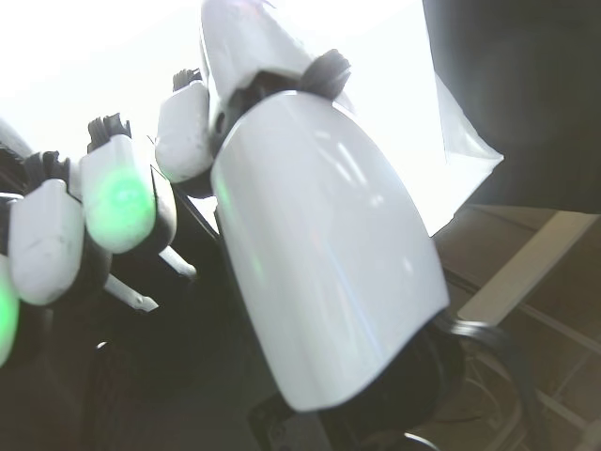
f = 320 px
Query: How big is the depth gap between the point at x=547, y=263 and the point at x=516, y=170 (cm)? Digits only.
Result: 99.8
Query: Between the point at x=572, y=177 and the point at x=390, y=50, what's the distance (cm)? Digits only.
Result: 55.7
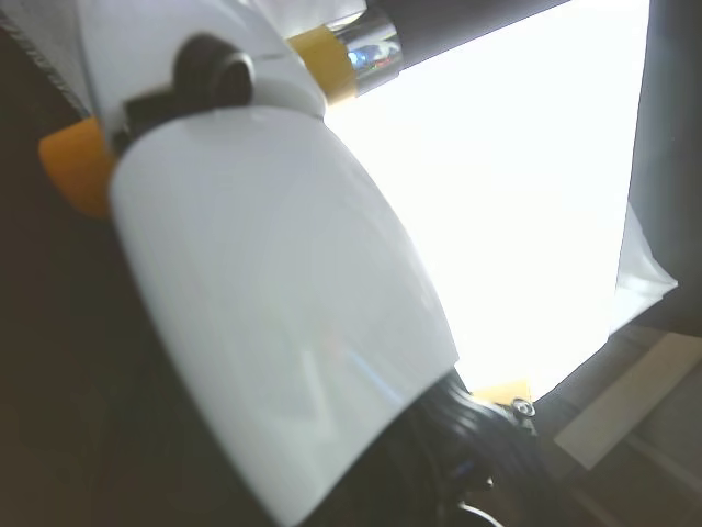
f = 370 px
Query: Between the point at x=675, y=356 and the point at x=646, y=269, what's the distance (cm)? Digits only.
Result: 153.4
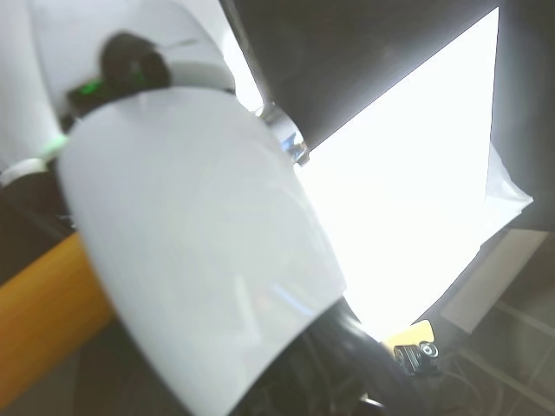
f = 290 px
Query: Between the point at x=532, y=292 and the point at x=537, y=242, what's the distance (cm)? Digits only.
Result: 31.3
